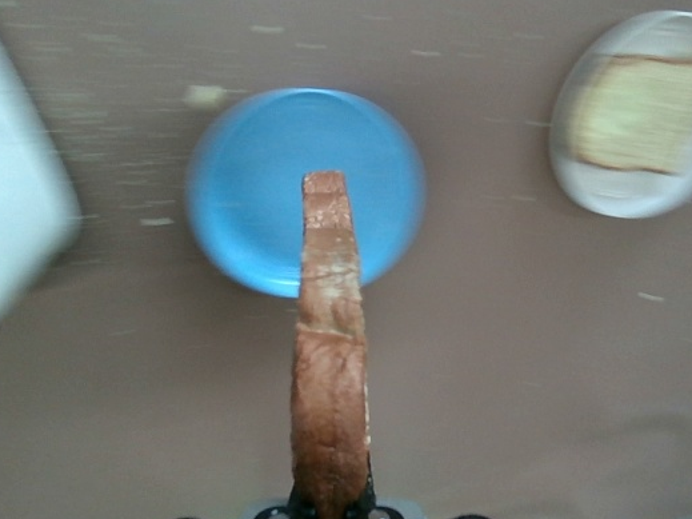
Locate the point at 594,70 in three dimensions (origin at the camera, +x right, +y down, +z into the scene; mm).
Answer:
(230, -176, 473)

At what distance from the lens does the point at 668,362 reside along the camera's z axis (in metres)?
0.68

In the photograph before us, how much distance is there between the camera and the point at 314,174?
0.17 meters

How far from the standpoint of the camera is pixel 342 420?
0.11 metres

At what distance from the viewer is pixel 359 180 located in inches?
19.22

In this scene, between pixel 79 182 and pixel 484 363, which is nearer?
pixel 79 182

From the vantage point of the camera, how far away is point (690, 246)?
602 millimetres

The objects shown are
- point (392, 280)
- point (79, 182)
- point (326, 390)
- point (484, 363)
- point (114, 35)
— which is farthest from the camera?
point (484, 363)

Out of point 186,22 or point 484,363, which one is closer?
point 186,22

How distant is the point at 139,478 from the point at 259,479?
0.457 feet

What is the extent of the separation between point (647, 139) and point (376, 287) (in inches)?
12.26

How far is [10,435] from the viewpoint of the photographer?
0.55 metres

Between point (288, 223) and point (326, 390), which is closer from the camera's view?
point (326, 390)

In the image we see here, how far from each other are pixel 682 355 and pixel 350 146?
1.821ft

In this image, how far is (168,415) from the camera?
571 mm

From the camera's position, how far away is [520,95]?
488 millimetres

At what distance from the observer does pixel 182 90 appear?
0.44 metres

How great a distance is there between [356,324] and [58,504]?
63.8 centimetres

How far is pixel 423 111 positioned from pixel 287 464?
0.45 meters

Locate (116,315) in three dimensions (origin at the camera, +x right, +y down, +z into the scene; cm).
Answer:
(-22.3, 5.5, 51.0)

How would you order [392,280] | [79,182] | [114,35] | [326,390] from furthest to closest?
1. [392,280]
2. [79,182]
3. [114,35]
4. [326,390]

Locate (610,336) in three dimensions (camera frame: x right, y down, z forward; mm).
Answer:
(339, 99, 641)

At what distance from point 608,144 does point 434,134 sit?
0.577 feet
